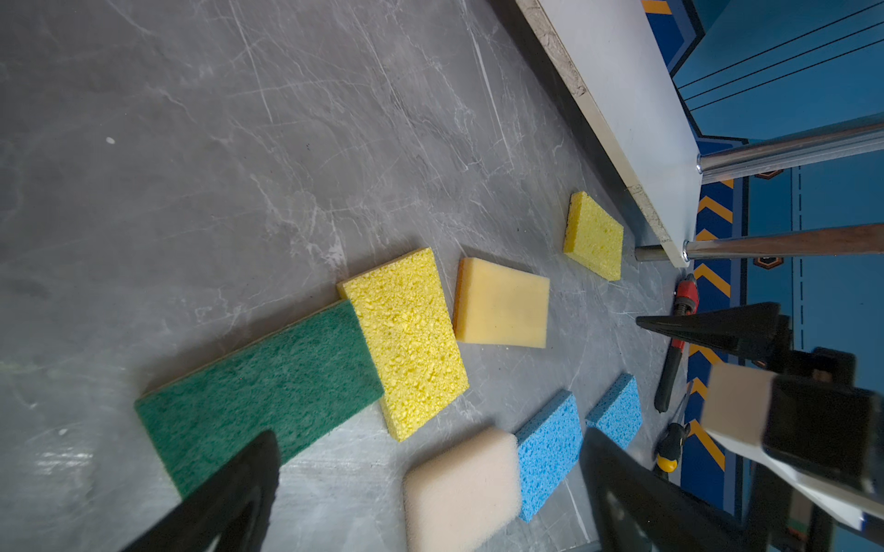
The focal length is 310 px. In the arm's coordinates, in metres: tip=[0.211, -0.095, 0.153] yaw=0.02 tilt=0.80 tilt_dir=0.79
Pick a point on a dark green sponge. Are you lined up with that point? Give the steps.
Dark green sponge: pixel (299, 380)
Spot straight below the gripper: (316, 368)
Gap right in the picture ≈ -0.010 m
Gap up in the picture ≈ -0.006 m
Picture right, in the arm's axes = (cos(yaw), sin(yaw)) = (cos(0.02), sin(0.02)) = (1.000, 0.020)
Picture up, in the arm's axes = (-sin(yaw), cos(yaw)) = (-0.020, 1.000)
Move = gap right · picture right + gap up · picture up = -0.010 · (1.000, 0.020) + (-0.006) · (-0.020, 1.000) = (-0.010, -0.006) m
New position = tip + move = (0.211, -0.095) + (-0.010, -0.006) = (0.201, -0.101) m
Distance to move = √((-0.010)² + (-0.006)²) = 0.012 m
Lined up (within 0.02 m)? 0.012 < 0.02, so yes
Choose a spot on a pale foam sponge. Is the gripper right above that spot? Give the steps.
Pale foam sponge: pixel (462, 489)
Spot straight below the gripper: (316, 368)
Gap right in the picture ≈ 0.115 m
Gap up in the picture ≈ -0.106 m
Picture right, in the arm's axes = (cos(yaw), sin(yaw)) = (cos(0.02), sin(0.02)) = (1.000, 0.020)
Picture up, in the arm's axes = (-sin(yaw), cos(yaw)) = (-0.020, 1.000)
Move = gap right · picture right + gap up · picture up = 0.115 · (1.000, 0.020) + (-0.106) · (-0.020, 1.000) = (0.117, -0.104) m
New position = tip + move = (0.211, -0.095) + (0.117, -0.104) = (0.328, -0.199) m
Distance to move = √(0.117² + (-0.104)²) = 0.157 m
Lined up (within 0.02 m)? 0.157 ≥ 0.02, so no
